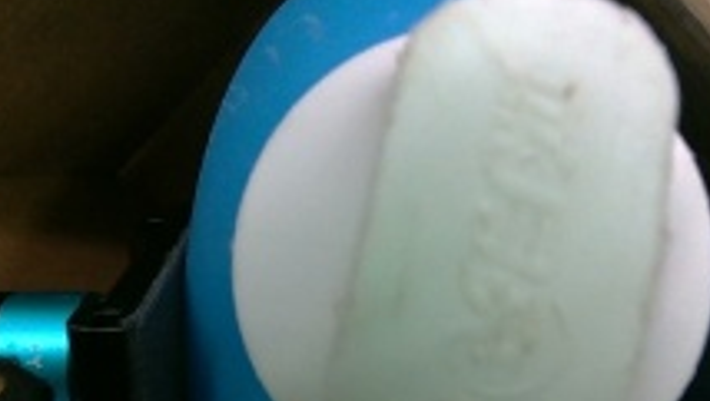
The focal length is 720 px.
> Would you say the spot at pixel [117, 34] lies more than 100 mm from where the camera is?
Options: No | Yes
Yes
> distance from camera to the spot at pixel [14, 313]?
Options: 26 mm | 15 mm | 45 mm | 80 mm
80 mm
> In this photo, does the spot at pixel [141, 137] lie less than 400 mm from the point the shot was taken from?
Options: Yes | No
Yes
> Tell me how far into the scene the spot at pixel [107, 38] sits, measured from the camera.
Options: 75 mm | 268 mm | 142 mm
142 mm
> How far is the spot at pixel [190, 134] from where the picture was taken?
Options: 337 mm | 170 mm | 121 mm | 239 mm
239 mm
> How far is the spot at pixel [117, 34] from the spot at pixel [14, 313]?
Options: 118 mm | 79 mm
79 mm
